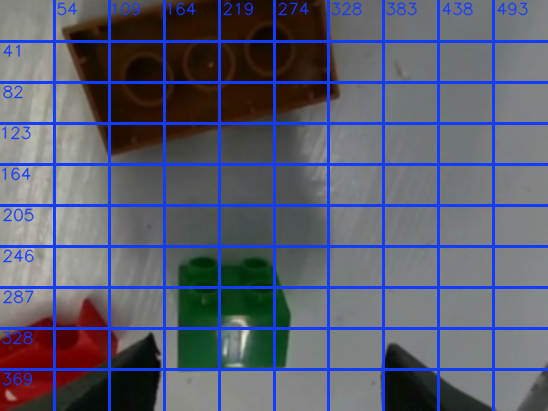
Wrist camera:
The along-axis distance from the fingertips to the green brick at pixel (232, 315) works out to 10 millimeters.
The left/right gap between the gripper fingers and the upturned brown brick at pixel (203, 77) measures 17 millimeters to the left.
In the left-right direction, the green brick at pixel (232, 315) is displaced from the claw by 10 millimeters to the left.
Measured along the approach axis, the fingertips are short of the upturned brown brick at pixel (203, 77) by 51 millimeters.
